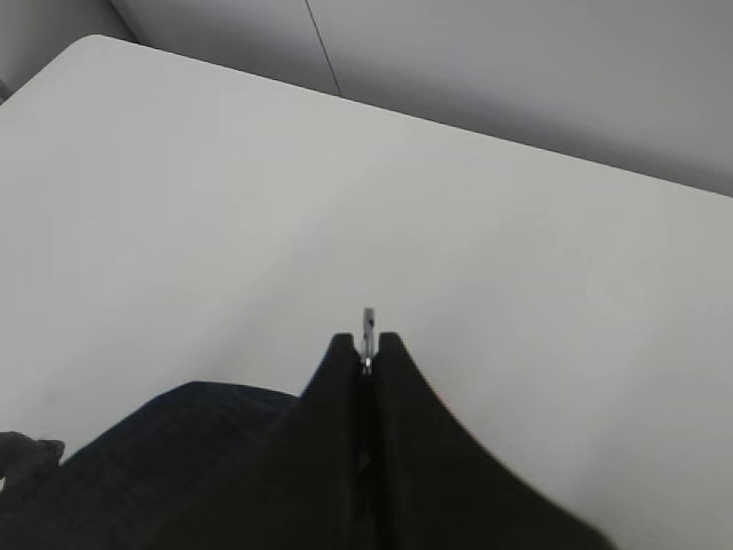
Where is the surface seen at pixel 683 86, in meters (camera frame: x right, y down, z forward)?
(0.180, -0.096, 0.325)

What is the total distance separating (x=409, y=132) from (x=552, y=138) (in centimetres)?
10.9

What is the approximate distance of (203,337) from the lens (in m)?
0.386

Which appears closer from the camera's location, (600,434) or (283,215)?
(600,434)

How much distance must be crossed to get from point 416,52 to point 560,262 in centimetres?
20.7

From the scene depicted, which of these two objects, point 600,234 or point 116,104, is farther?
point 116,104

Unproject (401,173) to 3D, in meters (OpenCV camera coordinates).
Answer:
(0.025, -0.061, 0.425)

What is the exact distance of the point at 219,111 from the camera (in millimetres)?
526

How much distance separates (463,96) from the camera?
1.487 feet

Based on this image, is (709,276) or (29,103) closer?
(709,276)

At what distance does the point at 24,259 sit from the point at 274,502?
50.2 cm

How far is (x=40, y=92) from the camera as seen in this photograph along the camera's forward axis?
2.073 ft

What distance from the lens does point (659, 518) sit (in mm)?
261

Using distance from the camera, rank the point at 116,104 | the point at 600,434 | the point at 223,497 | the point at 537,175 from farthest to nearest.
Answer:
1. the point at 116,104
2. the point at 537,175
3. the point at 600,434
4. the point at 223,497

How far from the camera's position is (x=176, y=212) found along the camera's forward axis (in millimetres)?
463

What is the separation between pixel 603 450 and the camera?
0.929 feet

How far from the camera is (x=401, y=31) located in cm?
43.8

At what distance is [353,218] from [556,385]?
18.3 centimetres

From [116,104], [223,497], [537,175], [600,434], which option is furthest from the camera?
[116,104]

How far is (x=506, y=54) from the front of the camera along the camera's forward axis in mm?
389

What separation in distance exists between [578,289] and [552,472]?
0.107 metres

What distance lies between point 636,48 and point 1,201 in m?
0.545

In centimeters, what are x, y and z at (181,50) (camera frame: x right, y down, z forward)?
(-24.6, -26.7, 74.3)
